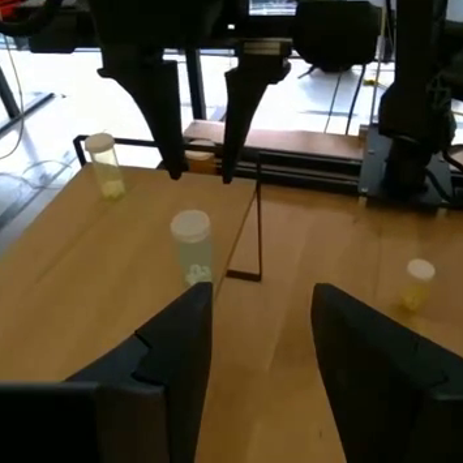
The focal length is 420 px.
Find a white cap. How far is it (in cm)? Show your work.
Pixel: (191, 222)
Edge pixels: (171, 226), (209, 226)
Span in the image = 209 − 171 = 38 px
True span ≈ 2.6 cm
Depth = focal length × true span ÷ span in the image = 420 × 2.6 ÷ 38 = 28.7 cm
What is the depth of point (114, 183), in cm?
41.8
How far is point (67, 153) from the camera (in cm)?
227.5
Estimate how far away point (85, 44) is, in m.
0.233
